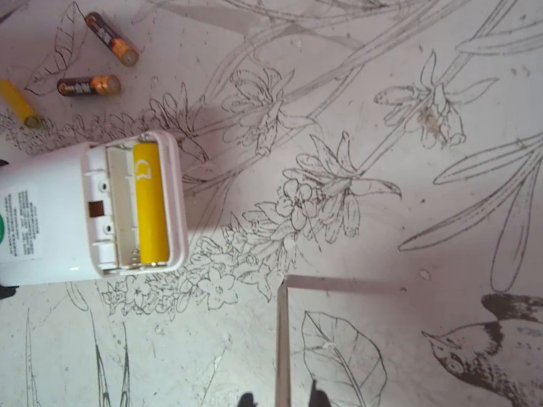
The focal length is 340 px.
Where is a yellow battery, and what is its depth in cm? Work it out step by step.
Position in the image: (148, 186)
Endpoints: (144, 143), (155, 263)
Size in the image = sqrt((155 - 144)^2 + (263 - 143)^2) = 121 px
True size ≈ 4.3 cm
Distance from the camera = focal length * true size / size in the image = 340 * 4.3 / 121 = 12.1 cm
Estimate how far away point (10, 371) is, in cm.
21.8
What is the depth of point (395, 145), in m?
0.146
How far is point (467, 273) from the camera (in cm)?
13.3
